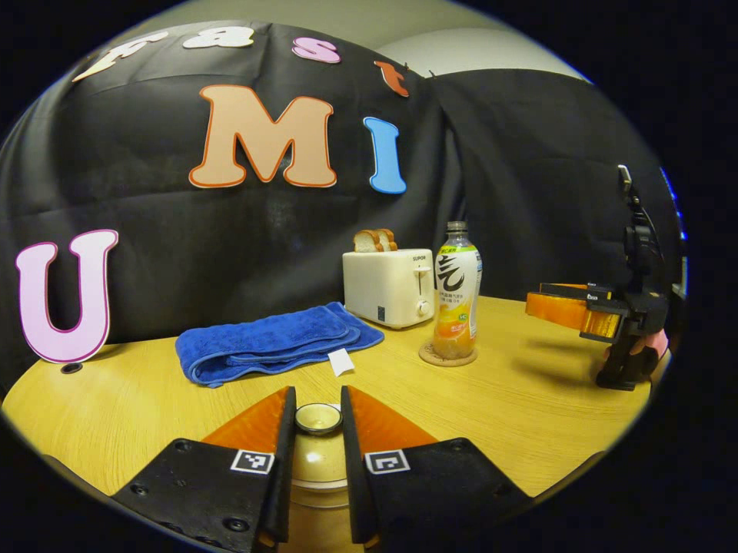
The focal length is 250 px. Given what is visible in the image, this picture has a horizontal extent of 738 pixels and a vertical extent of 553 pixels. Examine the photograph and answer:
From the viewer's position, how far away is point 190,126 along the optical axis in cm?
32.4

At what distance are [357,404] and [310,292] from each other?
513mm

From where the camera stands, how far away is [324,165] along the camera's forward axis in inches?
22.08

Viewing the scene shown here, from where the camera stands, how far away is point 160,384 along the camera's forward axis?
8.52 inches

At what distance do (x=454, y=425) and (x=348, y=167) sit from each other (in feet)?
2.222

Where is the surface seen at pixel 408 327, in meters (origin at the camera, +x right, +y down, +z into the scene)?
(0.085, 0.119, 0.497)

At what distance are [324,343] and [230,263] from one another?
0.296 m

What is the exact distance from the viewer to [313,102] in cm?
49.2

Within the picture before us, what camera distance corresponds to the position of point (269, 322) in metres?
0.441

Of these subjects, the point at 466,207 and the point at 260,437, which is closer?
the point at 260,437

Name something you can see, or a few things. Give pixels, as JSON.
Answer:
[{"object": "lid", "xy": [319, 418]}]

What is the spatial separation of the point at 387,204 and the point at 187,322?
673mm

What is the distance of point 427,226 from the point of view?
2.769 feet

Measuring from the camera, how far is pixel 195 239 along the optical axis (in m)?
0.409

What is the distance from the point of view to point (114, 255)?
0.293m

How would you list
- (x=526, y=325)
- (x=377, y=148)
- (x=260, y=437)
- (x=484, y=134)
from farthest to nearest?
(x=484, y=134) > (x=377, y=148) > (x=526, y=325) > (x=260, y=437)

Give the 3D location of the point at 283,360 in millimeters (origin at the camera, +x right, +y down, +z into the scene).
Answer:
(-117, 136, 312)
